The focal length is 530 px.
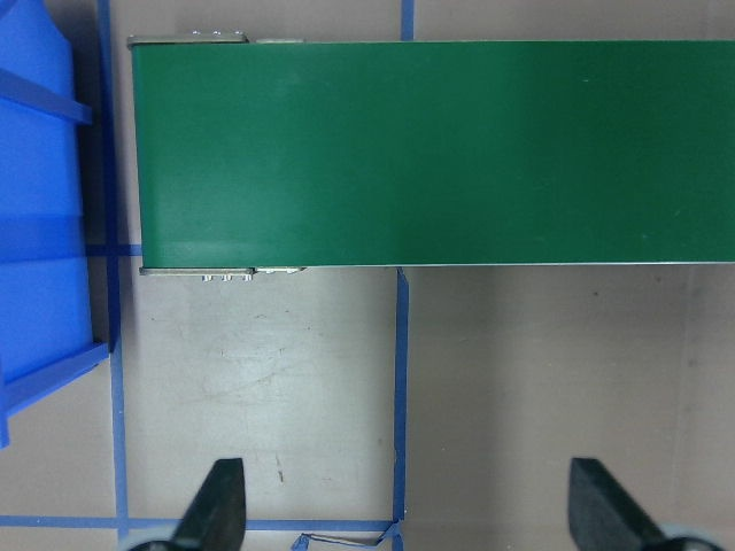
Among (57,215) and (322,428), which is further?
(322,428)

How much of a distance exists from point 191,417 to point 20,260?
0.186m

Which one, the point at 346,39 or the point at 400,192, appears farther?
the point at 346,39

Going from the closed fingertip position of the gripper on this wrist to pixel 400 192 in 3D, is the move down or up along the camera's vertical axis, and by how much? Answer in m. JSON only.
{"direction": "up", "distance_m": 0.117}

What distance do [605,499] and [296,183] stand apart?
0.290 m

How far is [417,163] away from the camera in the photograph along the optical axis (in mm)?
366

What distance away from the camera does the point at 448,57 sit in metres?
0.359

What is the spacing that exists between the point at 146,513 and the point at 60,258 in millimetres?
234

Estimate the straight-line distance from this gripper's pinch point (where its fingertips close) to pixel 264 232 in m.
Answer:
0.243

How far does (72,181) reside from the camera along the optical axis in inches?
16.37

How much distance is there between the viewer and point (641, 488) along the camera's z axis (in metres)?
0.464

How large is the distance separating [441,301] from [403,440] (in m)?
0.125

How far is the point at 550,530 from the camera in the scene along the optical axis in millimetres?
468

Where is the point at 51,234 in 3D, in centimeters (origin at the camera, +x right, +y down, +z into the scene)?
(-23.1, -3.1, 38.5)

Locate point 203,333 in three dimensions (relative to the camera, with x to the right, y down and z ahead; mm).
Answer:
(-140, 47, 448)

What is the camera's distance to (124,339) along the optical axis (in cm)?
44.8

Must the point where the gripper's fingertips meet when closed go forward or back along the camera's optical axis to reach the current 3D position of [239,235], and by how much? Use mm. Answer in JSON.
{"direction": "forward", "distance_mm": 209}

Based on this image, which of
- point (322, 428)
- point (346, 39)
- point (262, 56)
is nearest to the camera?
point (262, 56)

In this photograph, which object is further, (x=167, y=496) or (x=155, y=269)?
(x=167, y=496)

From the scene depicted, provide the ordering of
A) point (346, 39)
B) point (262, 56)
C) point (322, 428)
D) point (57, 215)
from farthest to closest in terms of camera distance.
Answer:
point (322, 428) → point (346, 39) → point (57, 215) → point (262, 56)

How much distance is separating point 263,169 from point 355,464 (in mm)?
261

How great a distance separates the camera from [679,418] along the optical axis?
1.500 feet

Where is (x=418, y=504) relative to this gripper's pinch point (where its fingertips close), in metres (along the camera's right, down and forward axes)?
(0.029, 0.140, 0.304)

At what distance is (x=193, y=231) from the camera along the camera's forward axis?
36.9 centimetres

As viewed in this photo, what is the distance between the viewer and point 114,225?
43.7cm

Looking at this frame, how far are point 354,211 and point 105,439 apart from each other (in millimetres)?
298

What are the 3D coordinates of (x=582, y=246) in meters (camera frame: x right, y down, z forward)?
(0.148, -0.022, 0.371)
